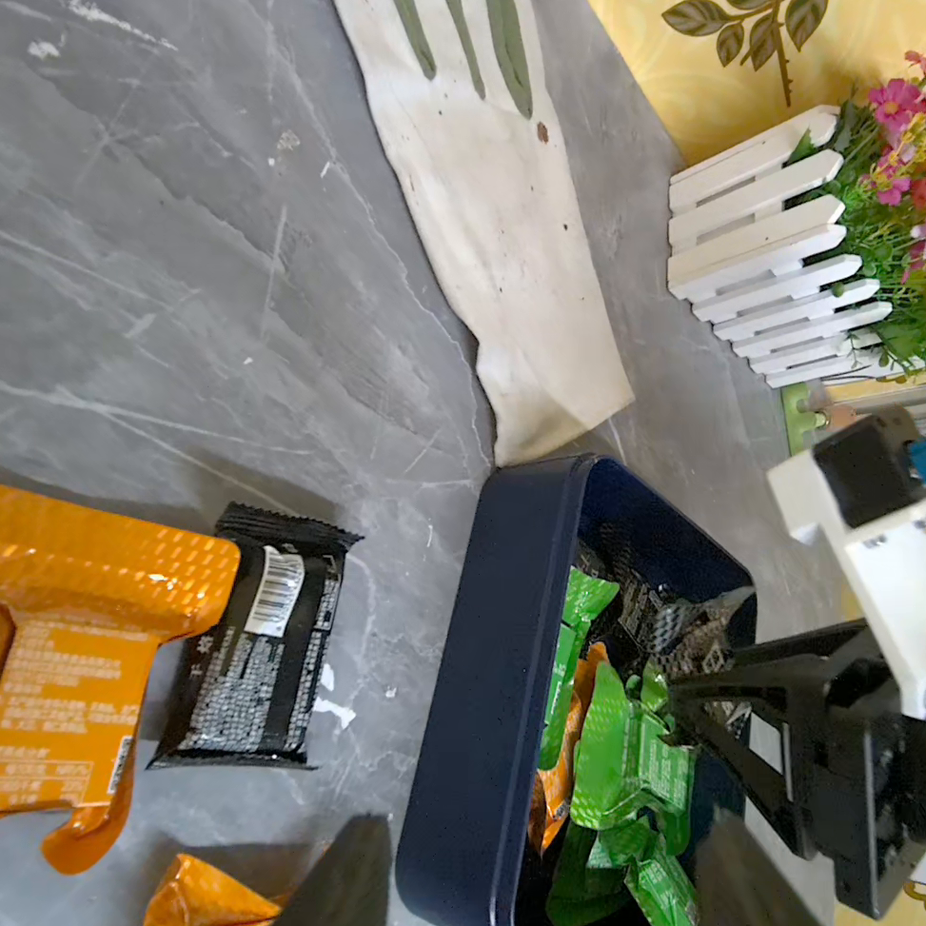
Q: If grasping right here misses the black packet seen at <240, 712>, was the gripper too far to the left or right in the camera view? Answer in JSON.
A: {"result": "right"}
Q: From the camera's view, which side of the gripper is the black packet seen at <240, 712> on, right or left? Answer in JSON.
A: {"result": "left"}
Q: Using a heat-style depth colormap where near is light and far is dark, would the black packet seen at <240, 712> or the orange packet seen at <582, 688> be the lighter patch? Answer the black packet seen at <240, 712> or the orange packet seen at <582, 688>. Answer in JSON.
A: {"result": "the black packet"}
